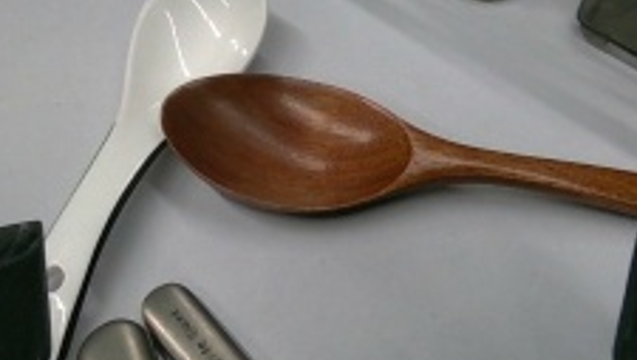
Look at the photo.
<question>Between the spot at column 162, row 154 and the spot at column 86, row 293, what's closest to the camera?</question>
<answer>spot at column 86, row 293</answer>
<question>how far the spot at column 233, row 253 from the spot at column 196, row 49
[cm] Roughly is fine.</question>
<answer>6</answer>
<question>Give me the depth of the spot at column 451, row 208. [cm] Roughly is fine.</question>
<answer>16</answer>
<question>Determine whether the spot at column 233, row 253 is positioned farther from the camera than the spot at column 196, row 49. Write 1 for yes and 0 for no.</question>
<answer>0</answer>
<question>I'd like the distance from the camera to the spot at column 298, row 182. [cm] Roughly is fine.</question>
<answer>15</answer>
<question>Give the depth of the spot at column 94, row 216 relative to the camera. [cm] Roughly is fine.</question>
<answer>14</answer>
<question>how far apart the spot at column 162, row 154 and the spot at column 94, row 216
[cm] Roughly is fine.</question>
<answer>4</answer>
